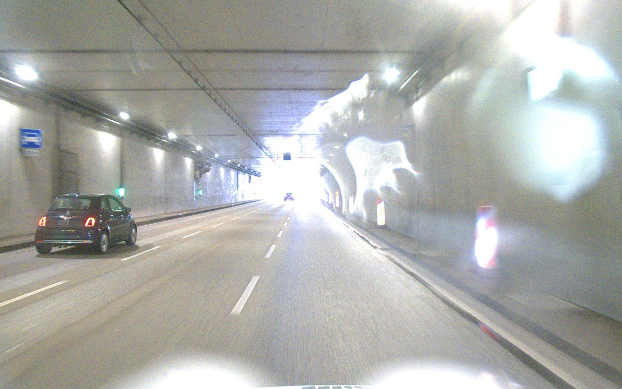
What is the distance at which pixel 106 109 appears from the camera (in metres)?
22.7

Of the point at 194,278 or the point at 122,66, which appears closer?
the point at 194,278

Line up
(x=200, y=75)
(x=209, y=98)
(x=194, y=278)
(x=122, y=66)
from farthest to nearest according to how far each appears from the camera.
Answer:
1. (x=209, y=98)
2. (x=200, y=75)
3. (x=122, y=66)
4. (x=194, y=278)

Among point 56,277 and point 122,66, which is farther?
point 122,66

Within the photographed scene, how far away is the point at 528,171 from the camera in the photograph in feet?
27.5

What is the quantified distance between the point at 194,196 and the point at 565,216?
37840 millimetres

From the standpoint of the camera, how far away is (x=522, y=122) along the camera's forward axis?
8.57 m

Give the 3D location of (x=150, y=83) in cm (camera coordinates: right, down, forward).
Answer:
(-559, -347, 1765)

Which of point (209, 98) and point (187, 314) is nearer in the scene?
point (187, 314)

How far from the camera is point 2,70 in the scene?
604 inches

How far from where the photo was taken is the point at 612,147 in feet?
20.0

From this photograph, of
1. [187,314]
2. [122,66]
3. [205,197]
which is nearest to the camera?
[187,314]

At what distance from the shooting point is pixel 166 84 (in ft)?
58.6

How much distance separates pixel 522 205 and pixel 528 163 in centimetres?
70

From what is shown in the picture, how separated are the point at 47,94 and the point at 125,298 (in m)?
12.6

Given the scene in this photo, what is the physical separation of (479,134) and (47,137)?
14883 mm

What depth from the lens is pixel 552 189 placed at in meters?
7.57

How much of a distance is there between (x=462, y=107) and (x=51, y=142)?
1446cm

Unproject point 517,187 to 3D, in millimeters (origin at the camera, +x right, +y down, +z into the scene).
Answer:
(3389, -69, 8816)

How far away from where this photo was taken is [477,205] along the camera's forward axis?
10.9 metres

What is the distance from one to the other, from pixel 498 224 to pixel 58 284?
7750 millimetres

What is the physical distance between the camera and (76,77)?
16.7 m

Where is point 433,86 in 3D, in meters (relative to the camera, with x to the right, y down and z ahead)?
(3.21, -2.72, 14.27)
